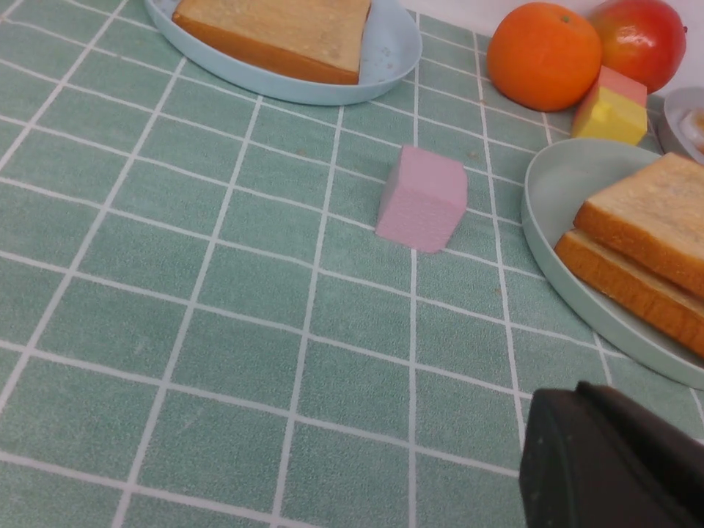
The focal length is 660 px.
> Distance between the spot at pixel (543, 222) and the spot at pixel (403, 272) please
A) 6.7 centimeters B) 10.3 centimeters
B
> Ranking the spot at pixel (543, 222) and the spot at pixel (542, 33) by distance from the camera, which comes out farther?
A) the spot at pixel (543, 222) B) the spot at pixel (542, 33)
B
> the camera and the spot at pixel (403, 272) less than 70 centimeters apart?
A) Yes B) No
A
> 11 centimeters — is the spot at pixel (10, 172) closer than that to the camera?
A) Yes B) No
B
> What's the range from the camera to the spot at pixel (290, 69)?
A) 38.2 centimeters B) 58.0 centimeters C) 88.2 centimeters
A
